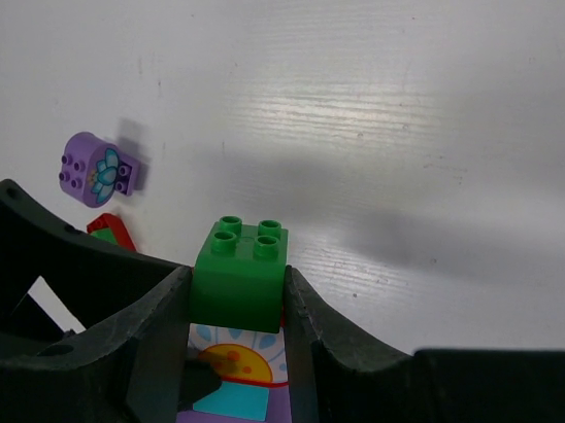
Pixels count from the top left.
A gripper closing on the purple brick near (95, 171) needs an opening of about 67 mm.
Between the purple brick near (95, 171) and the green brick near (241, 258), the more distant from the lens is the purple brick.
